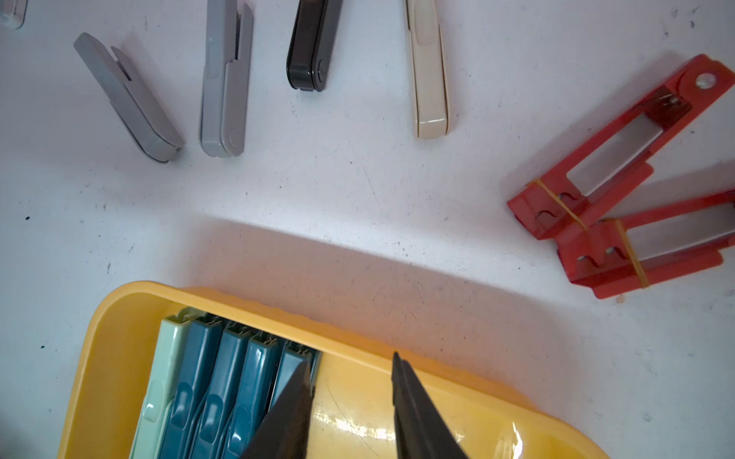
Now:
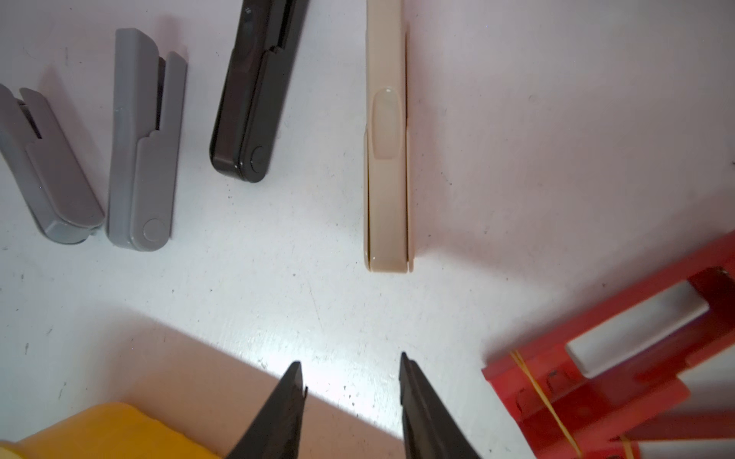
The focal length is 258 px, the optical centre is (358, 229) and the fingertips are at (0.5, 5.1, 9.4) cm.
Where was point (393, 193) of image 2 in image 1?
[434, 70]
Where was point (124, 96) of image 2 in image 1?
[215, 31]
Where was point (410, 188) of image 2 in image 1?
[445, 66]
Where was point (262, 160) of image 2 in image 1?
[323, 73]
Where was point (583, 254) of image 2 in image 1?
[571, 110]
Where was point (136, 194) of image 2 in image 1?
[225, 105]
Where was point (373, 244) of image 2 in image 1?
[421, 108]
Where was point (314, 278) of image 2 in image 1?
[367, 162]
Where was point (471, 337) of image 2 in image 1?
[495, 185]
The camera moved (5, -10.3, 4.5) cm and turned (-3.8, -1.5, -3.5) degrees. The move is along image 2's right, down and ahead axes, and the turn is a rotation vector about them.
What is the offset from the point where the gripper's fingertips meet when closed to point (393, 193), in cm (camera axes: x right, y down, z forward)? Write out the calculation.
Same point in image 1: (434, 70)
Lens distortion: small, but non-square pixels can throw off triangulation
Depth: about 13.9 cm
Right of the camera = (x - centre x) * depth / focal length = (393 - 358) * 13.9 / 258 = 1.9 cm
Down from the camera = (y - centre y) * depth / focal length = (193 - 229) * 13.9 / 258 = -1.9 cm
Offset = (right, down, depth) - fingertips = (1.9, -1.9, 13.9) - (0.5, 5.1, 9.4) = (1.4, -7.0, 4.5) cm
If I closed now, would that point be between the fingertips? no
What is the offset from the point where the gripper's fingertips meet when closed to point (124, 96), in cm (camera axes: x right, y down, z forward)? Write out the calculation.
Same point in image 1: (215, 31)
Lens distortion: small
Corrected for the turn = (215, 31) rotated by (3.8, 1.5, 3.5) degrees = (229, -3)
Shift in x = 229 - 124 = 105 px
Pixels from centre = 229 - 358 = -129 px
Depth = (focal length * move right - pixels from centre * move ahead) / shift = (258 * 5 - (-129) * 4.5) / 105 = (1290 - (-580.5)) / 105 = 1870.5 / 105 = 17.8 cm
Right of the camera: about -16.2 cm
Down from the camera: about -8.6 cm
Offset = (right, down, depth) - fingertips = (-16.2, -8.6, 17.8) - (0.5, 5.1, 9.4) = (-16.7, -13.7, 8.4) cm
If I closed now, would that point be between the fingertips? no
